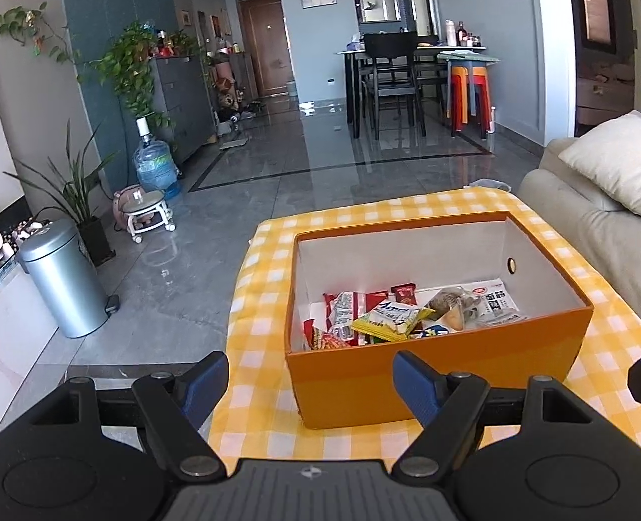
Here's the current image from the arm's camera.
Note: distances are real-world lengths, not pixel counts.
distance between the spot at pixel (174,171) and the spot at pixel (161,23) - 1.80 m
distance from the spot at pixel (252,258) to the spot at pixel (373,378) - 0.40 m
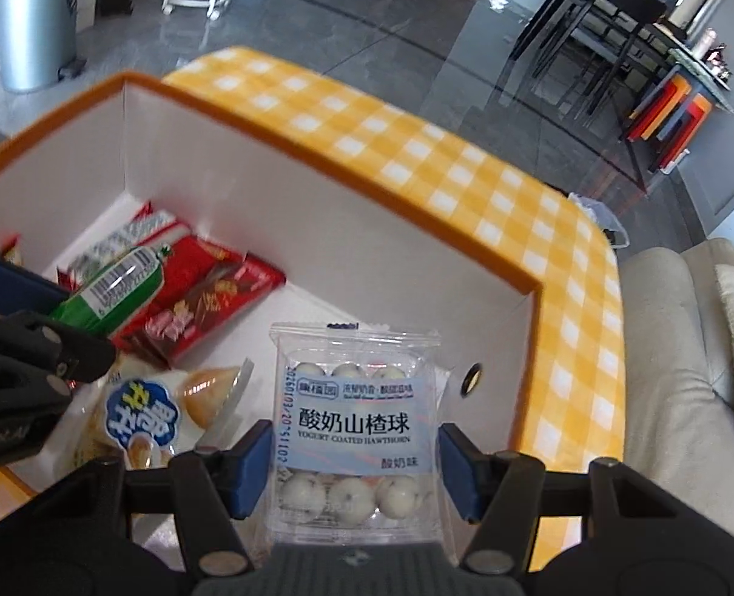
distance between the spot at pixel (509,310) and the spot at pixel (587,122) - 2.36 m
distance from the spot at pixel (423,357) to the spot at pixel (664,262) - 0.71 m
